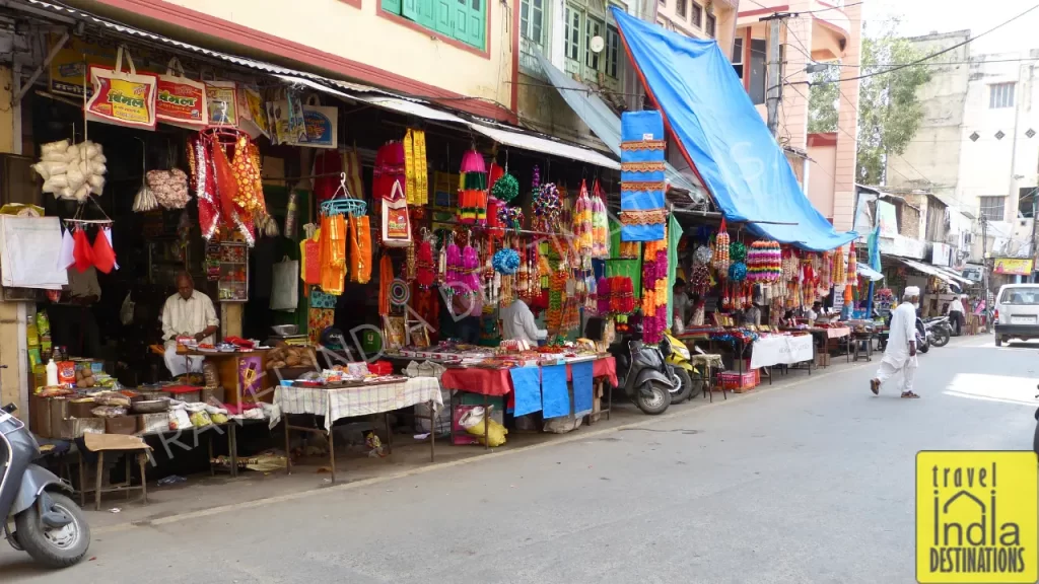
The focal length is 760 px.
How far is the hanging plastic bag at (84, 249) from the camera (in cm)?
666.0
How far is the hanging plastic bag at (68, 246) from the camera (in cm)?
657.8
